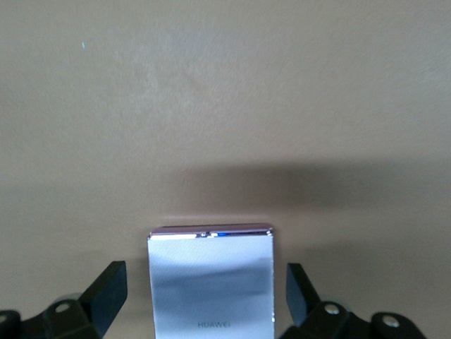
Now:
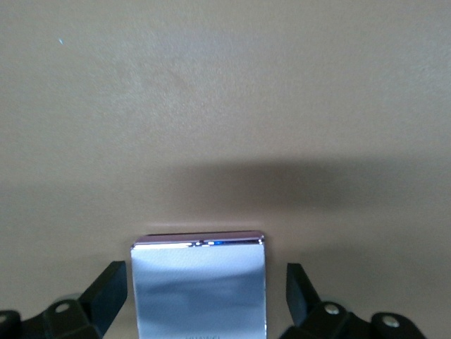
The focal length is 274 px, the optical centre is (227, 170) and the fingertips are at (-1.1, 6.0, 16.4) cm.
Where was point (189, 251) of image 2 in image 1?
[202, 241]
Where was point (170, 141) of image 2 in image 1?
[184, 139]
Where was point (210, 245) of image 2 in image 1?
[221, 236]
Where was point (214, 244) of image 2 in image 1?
[225, 235]
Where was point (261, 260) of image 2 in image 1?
[270, 250]
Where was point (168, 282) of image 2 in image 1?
[182, 270]
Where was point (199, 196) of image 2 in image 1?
[210, 191]
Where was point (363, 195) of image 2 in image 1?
[366, 190]
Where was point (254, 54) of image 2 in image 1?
[263, 56]
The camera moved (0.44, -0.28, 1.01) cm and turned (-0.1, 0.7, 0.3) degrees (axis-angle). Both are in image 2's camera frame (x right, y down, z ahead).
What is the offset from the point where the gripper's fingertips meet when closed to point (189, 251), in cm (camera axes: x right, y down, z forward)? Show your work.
In image 1: (202, 241)
Lens distortion: small
With the camera's turn undone = (202, 241) rotated by (0.1, -0.7, -0.3) degrees = (199, 241)
Parallax in x = 199 - 189 = 10 px
Pixels from centre = 199 - 227 = -28 px
Depth = (focal length × move right - pixels from centre × move ahead) / parallax = (274 × 0.44 - (-28) × 1.01) / 10 = (120.56 - (-28.28)) / 10 = 148.84 / 10 = 14.9 cm
Right of the camera = (x - centre x) × depth / focal length = (189 - 227) × 14.9 / 274 = -2.1 cm
Down from the camera = (y - centre y) × depth / focal length = (251 - 170) × 14.9 / 274 = 4.4 cm
Offset = (right, down, depth) - fingertips = (-2.1, 4.4, 14.9) - (-1.1, 6.0, 16.4) = (-1.0, -1.6, -1.5) cm
Between the fingers? maybe
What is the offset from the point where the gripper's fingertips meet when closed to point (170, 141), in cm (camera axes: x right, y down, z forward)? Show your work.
In image 1: (184, 139)
Lens distortion: small
With the camera's turn undone = (184, 139) rotated by (0.1, -0.7, -0.3) degrees = (180, 139)
Parallax in x = 180 - 170 = 10 px
Pixels from centre = 180 - 227 = -47 px
Depth = (focal length × move right - pixels from centre × move ahead) / parallax = (274 × 0.44 - (-47) × 1.01) / 10 = (120.56 - (-47.47)) / 10 = 168.03 / 10 = 16.8 cm
Right of the camera = (x - centre x) × depth / focal length = (170 - 227) × 16.8 / 274 = -3.5 cm
Down from the camera = (y - centre y) × depth / focal length = (141 - 170) × 16.8 / 274 = -1.8 cm
Offset = (right, down, depth) - fingertips = (-3.5, -1.8, 16.8) - (-1.1, 6.0, 16.4) = (-2.4, -7.8, 0.4) cm
Between the fingers? no
